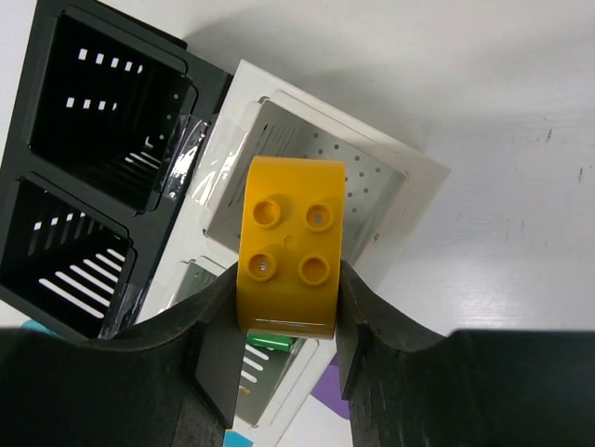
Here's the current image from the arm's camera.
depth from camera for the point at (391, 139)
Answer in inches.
6.3 inches

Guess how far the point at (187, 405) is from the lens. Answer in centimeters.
7.0 centimeters

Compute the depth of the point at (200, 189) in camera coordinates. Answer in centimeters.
18.3 centimeters

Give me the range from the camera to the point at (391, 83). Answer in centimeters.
27.3 centimeters

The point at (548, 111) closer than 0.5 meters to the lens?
Yes

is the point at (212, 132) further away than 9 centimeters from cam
Yes

